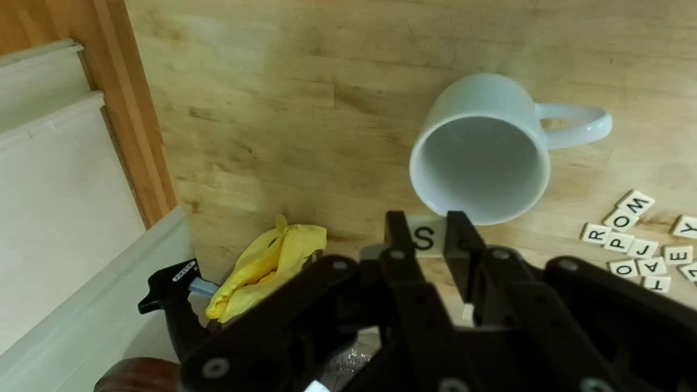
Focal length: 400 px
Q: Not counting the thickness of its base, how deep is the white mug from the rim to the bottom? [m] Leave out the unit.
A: 0.089
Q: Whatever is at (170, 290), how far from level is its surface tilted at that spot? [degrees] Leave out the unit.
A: 87
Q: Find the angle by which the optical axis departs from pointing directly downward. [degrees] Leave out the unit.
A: 38
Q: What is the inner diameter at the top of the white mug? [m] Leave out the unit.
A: 0.073
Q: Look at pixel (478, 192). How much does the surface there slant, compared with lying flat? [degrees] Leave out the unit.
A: 84
